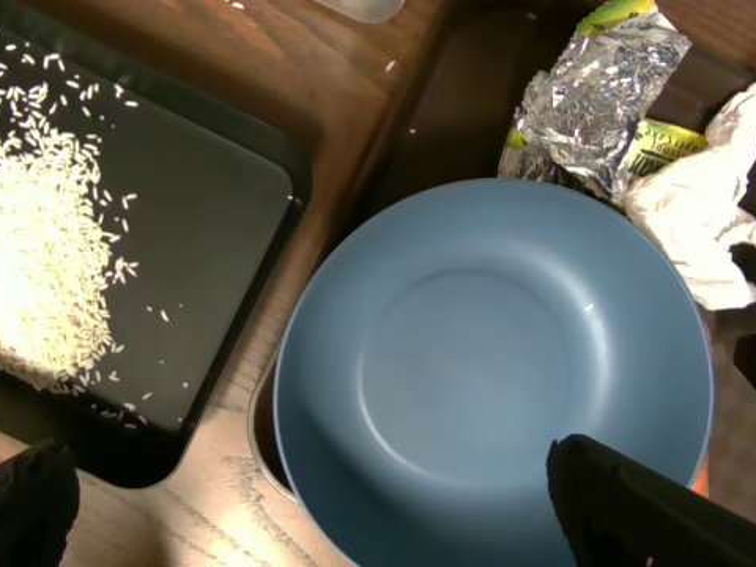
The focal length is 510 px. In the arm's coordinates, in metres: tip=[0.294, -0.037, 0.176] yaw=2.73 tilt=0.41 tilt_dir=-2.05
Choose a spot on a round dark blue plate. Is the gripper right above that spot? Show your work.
Round dark blue plate: pixel (496, 333)
Going straight down, the gripper lands at: (298, 344)
Error right in the image ≈ 0.108 m
Error up in the image ≈ 0.001 m
Image right, in the arm's axes = (cos(yaw), sin(yaw)) = (cos(2.73), sin(2.73)) = (-0.916, 0.400)
Image up, in the arm's axes = (-sin(yaw), cos(yaw)) = (-0.400, -0.916)
Move = error right * image right + error up * image up = 0.108 * (-0.916, 0.400) + 0.001 * (-0.400, -0.916) = (-0.099, 0.042) m
Goal = tip + move = (0.294, -0.037) + (-0.099, 0.042) = (0.195, 0.005) m
Length of the move = sqrt((-0.099)^2 + 0.042^2) = 0.108 m
Lined up (within 0.02 m)? 0.108 >= 0.02, so no
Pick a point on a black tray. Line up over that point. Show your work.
Black tray: pixel (213, 167)
Going straight down, the gripper lands at: (298, 344)
Error right in the image ≈ -0.046 m
Error up in the image ≈ 0.087 m
Image right, in the arm's axes = (cos(yaw), sin(yaw)) = (cos(2.73), sin(2.73)) = (-0.916, 0.400)
Image up, in the arm's axes = (-sin(yaw), cos(yaw)) = (-0.400, -0.916)
Move = error right * image right + error up * image up = -0.046 * (-0.916, 0.400) + 0.087 * (-0.400, -0.916) = (0.007, -0.098) m
Goal = tip + move = (0.294, -0.037) + (0.007, -0.098) = (0.301, -0.135) m
Length of the move = sqrt(0.007^2 + (-0.098)^2) = 0.098 m
Lined up to begin with (within 0.02 m)? 0.098 >= 0.02, so no
